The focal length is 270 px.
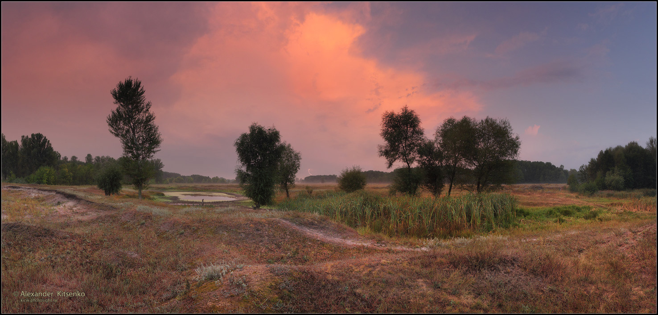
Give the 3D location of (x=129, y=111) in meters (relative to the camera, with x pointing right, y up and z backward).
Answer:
(-27.12, 6.20, -36.88)

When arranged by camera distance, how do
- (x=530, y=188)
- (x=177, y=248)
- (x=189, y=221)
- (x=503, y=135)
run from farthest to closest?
(x=530, y=188)
(x=503, y=135)
(x=189, y=221)
(x=177, y=248)

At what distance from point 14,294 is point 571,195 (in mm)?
48138

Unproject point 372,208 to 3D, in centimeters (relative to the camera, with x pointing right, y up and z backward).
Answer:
(314, -364, -1941)

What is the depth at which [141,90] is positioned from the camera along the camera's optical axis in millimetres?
37969

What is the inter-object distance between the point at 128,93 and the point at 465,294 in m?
44.8

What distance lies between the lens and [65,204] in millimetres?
24234

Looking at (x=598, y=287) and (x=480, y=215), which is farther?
(x=480, y=215)

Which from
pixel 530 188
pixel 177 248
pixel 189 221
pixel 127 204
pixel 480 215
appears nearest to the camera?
pixel 177 248

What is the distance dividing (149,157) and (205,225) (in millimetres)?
30988

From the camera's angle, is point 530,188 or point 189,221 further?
point 530,188

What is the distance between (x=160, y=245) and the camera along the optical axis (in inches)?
410

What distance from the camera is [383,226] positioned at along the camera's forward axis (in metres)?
16.5

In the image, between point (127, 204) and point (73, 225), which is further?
point (127, 204)

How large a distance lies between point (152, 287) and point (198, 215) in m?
10.7

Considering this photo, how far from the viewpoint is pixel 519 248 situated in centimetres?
845

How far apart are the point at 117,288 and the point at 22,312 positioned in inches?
57.4

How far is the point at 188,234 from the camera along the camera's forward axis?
40.2ft

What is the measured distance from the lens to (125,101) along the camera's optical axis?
3688 centimetres

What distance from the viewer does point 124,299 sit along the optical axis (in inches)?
218

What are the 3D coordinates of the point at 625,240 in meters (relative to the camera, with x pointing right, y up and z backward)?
(9.39, -2.62, -8.60)

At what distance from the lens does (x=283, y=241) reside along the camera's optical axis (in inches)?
465

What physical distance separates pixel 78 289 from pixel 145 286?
127cm
